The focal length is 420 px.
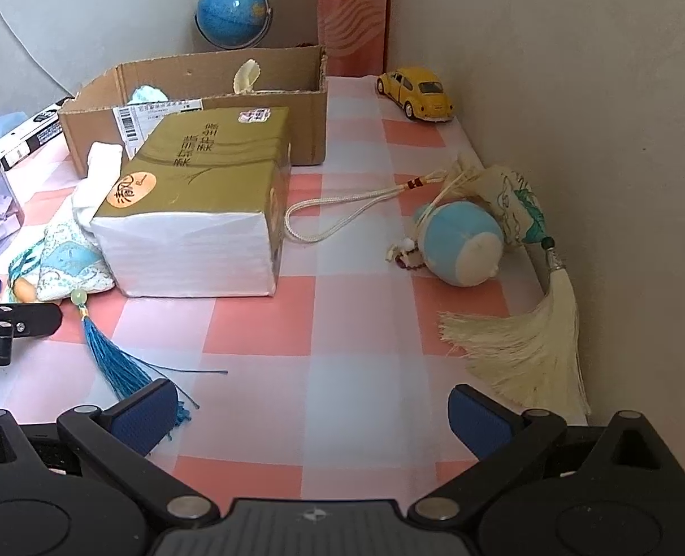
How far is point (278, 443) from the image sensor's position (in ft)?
0.55

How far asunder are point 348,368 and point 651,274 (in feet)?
0.49

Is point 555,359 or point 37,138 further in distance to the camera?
point 37,138

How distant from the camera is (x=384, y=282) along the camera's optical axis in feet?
0.78

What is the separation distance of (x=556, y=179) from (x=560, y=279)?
0.07 metres

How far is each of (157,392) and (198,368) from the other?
0.09 metres

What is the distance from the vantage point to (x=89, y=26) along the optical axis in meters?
1.02

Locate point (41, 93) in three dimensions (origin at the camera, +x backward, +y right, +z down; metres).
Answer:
(-1.144, -1.089, -0.694)

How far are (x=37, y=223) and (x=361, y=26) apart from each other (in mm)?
762

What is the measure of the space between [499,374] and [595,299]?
0.07 metres

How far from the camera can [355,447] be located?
0.17 metres

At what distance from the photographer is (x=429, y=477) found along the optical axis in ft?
0.52

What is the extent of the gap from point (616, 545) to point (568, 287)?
0.596 feet

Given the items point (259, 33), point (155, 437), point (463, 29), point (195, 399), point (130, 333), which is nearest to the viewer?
point (155, 437)

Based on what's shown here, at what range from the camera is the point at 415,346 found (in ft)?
0.68

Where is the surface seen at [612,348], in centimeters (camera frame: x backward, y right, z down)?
(-17.8, 13.6, 3.4)

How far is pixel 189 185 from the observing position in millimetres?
202

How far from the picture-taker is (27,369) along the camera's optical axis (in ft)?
0.60

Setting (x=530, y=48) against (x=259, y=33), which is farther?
(x=259, y=33)

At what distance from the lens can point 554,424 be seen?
0.271 ft

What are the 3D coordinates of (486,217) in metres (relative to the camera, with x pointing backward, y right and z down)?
(-0.215, 0.077, -0.032)

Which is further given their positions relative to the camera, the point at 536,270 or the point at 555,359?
the point at 536,270

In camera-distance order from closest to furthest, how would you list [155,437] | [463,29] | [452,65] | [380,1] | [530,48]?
[155,437] → [530,48] → [463,29] → [452,65] → [380,1]
